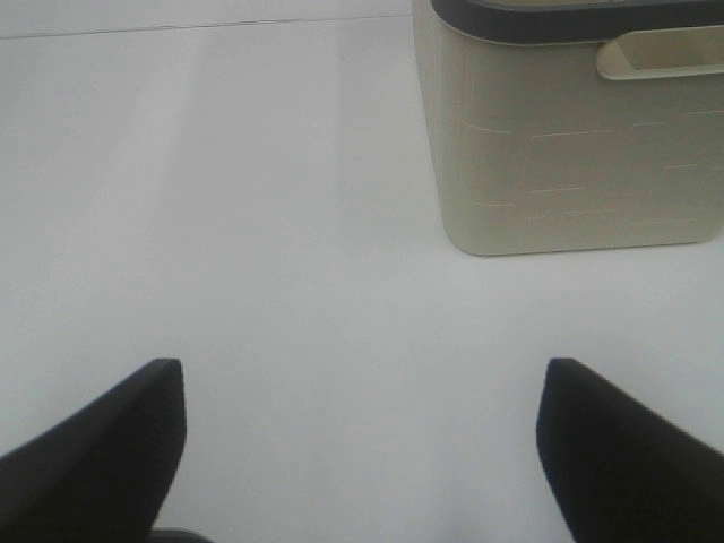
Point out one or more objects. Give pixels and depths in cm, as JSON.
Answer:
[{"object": "cream bin", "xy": [565, 135], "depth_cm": 32.8}]

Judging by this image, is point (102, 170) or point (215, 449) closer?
point (215, 449)

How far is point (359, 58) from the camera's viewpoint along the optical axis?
595 millimetres

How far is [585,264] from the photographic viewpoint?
41.4 centimetres

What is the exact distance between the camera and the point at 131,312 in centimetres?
40.3

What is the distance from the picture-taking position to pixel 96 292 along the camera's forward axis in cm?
41.5

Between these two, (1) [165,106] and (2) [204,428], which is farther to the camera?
(1) [165,106]

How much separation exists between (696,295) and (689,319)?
0.88 inches

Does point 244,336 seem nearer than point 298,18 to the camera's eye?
Yes

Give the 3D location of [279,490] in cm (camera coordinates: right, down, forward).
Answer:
(-4.7, 13.5, 32.2)

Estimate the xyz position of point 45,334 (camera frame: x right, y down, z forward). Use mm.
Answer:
(-218, 57, 394)

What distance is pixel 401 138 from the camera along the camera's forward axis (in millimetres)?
511

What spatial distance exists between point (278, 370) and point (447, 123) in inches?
7.53

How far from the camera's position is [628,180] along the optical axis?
14.21 inches

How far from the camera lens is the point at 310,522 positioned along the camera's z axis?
12.26 inches

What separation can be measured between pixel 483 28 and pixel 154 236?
0.968 feet

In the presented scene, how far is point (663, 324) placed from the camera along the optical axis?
0.38 m

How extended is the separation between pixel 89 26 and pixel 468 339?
0.57m
